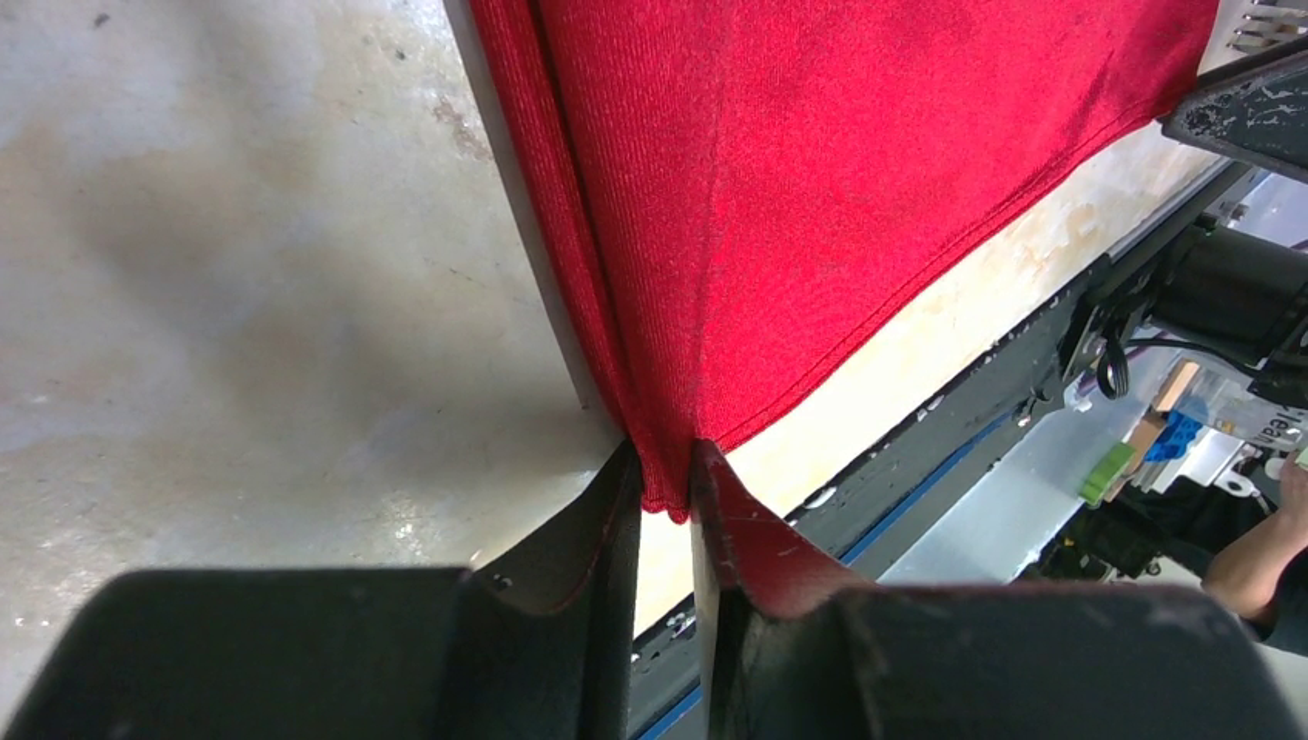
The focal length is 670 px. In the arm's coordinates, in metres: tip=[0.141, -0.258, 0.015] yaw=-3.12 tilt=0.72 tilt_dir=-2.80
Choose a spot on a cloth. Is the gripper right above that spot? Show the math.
Cloth: pixel (778, 150)
Going straight down, the gripper lands at: (665, 456)
Gap right in the picture ~ 0.030 m
Gap up in the picture ~ 0.061 m
Picture right, in the arm's axes = (cos(yaw), sin(yaw)) = (cos(-3.12), sin(-3.12)) = (-1.000, -0.022)
Picture up, in the arm's axes = (-sin(yaw), cos(yaw)) = (0.022, -1.000)
Move = gap right * picture right + gap up * picture up = 0.030 * (-1.000, -0.022) + 0.061 * (0.022, -1.000) = (-0.029, -0.062) m
New position = tip + move = (0.141, -0.258) + (-0.029, -0.062) = (0.112, -0.320) m
Length of the move = sqrt((-0.029)**2 + (-0.062)**2) = 0.068 m
Lined up (within 0.02 m)? 0.068 >= 0.02, so no
